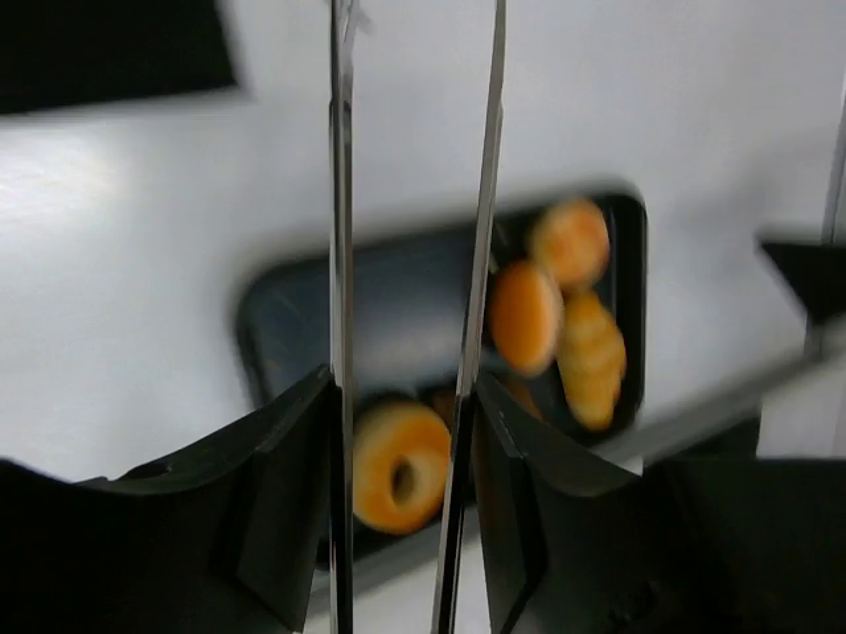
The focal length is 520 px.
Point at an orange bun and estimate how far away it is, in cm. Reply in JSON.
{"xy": [526, 307], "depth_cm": 37.9}
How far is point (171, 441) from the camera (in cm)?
32.9
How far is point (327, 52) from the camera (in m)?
0.309
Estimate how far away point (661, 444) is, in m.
0.572
